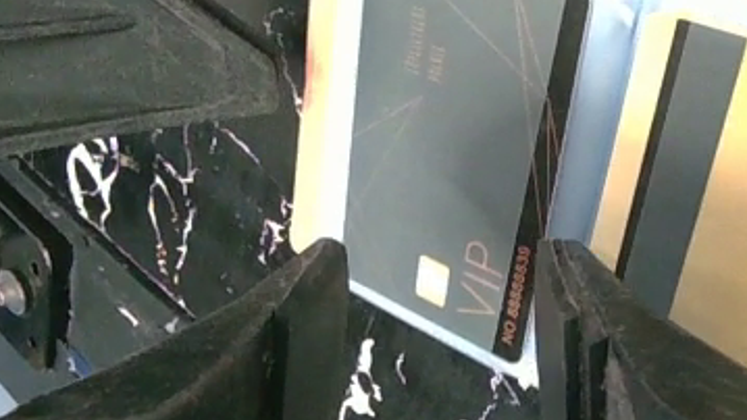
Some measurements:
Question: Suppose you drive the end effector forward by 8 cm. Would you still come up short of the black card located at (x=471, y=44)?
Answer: No.

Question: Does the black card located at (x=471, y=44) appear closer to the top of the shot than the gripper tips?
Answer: Yes.

